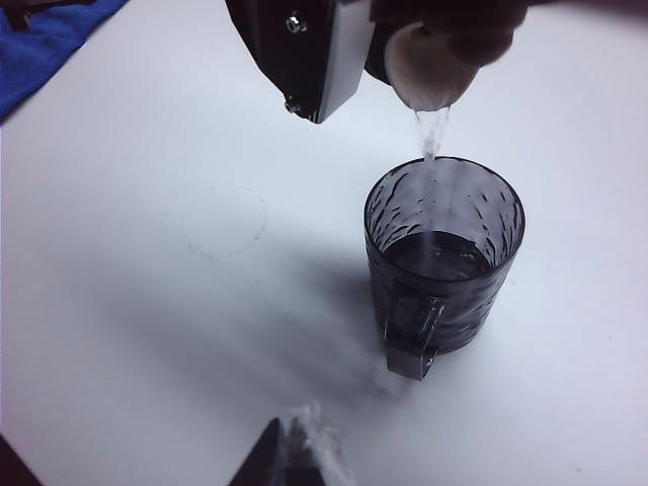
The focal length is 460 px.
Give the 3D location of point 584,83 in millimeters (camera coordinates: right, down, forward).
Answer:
(220, -136, 399)

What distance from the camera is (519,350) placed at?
279 millimetres

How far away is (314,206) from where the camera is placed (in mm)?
358

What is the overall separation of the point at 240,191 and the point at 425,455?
0.235m

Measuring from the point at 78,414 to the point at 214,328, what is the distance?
0.313 feet

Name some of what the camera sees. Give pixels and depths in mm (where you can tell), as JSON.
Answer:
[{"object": "spout", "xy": [430, 61]}, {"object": "cup", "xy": [444, 263], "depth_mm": 286}]

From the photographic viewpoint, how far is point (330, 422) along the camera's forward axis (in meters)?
0.268

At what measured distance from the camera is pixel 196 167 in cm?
39.6

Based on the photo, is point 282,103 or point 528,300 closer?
point 528,300

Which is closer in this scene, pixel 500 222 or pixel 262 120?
pixel 500 222

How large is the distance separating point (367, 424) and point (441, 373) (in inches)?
2.13

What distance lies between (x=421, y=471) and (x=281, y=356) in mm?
104

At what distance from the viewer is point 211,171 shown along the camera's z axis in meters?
0.391

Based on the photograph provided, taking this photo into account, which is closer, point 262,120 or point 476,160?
point 476,160

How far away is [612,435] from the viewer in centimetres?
24.8

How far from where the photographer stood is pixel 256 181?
14.94 inches

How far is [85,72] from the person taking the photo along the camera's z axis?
49.3 centimetres

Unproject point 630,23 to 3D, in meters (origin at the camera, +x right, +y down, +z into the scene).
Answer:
(0.285, -0.207, 0.436)
